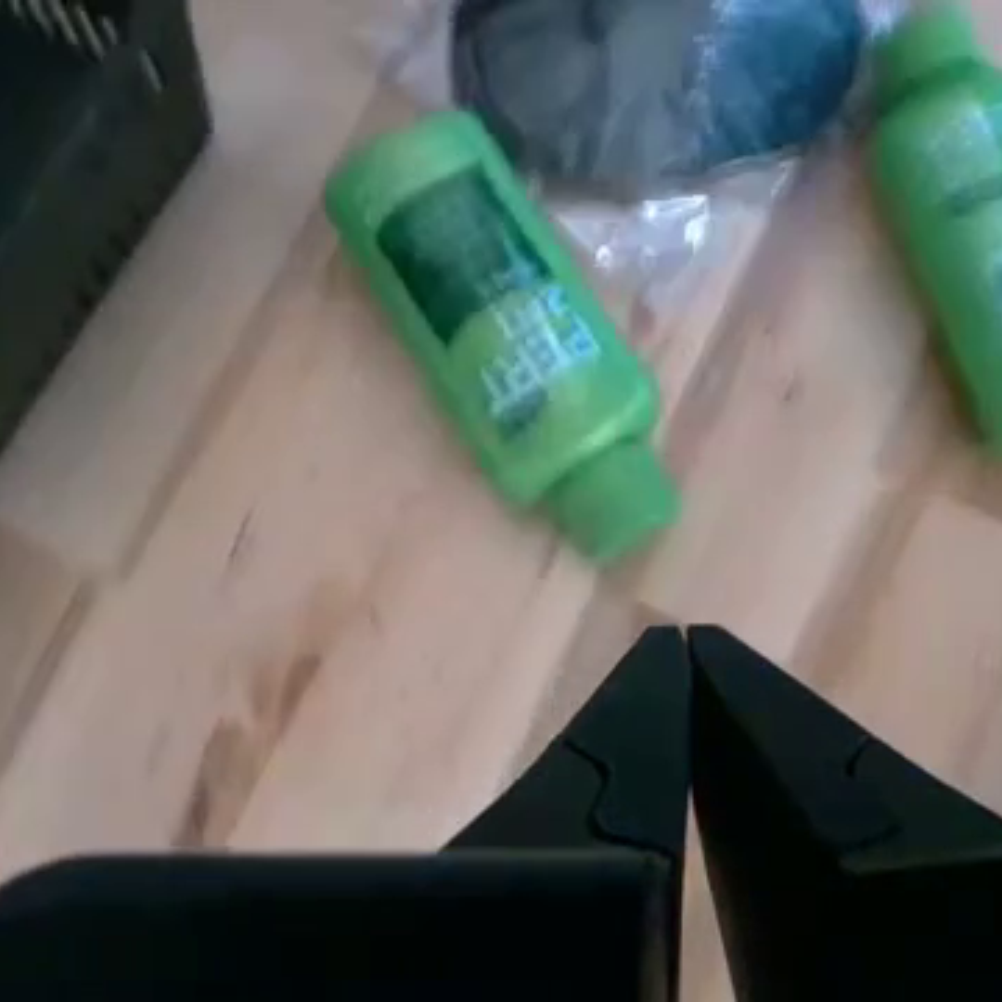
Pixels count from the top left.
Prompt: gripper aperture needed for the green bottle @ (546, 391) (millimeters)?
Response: Just about 37mm.

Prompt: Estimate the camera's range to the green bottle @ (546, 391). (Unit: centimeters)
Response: Around 17.4cm.

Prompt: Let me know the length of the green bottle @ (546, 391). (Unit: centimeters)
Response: 9.8cm.

